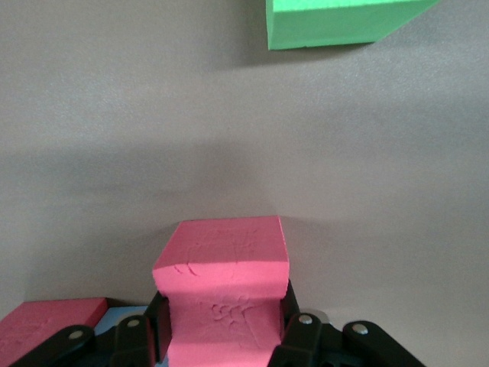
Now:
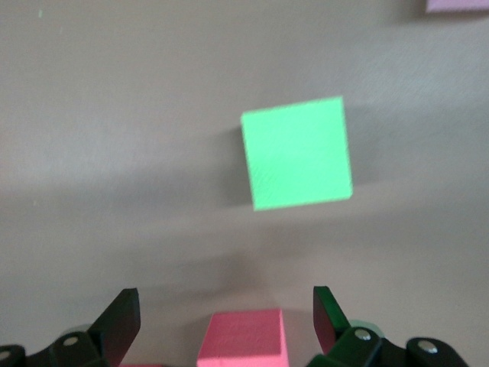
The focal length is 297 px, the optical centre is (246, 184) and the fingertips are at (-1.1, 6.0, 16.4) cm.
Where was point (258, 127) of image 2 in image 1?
out of view
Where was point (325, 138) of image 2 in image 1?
out of view
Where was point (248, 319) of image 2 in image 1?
[235, 227]
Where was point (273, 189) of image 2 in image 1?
out of view
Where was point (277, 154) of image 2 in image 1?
out of view
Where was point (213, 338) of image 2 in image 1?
[180, 245]
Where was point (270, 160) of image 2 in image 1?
out of view
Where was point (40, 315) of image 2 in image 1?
out of view
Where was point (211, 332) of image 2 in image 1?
[177, 239]
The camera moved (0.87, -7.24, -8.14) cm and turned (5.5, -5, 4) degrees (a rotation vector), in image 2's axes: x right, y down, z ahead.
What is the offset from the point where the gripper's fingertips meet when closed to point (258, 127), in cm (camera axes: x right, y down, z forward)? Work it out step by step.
In image 1: out of view, so can't triangulate
Estimated depth ≈ 18.0 cm
Right of the camera = (x - centre x) × depth / focal length = (258 - 246) × 18.0 / 297 = 0.7 cm
Down from the camera = (y - centre y) × depth / focal length = (127 - 184) × 18.0 / 297 = -3.5 cm
From the fingertips = (right, down, depth) - fingertips = (0.7, -3.5, 18.0) - (-1.1, 6.0, 16.4) = (1.8, -9.5, 1.6) cm
Would closing now pinch that exact spot? no
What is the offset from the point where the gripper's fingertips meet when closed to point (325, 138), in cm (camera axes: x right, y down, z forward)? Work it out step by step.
In image 1: out of view, so can't triangulate
Estimated depth ≈ 17.6 cm
Right of the camera = (x - centre x) × depth / focal length = (325 - 246) × 17.6 / 297 = 4.7 cm
Down from the camera = (y - centre y) × depth / focal length = (138 - 184) × 17.6 / 297 = -2.7 cm
From the fingertips = (right, down, depth) - fingertips = (4.7, -2.7, 17.6) - (-1.1, 6.0, 16.4) = (5.8, -8.7, 1.2) cm
Would closing now pinch that exact spot? no
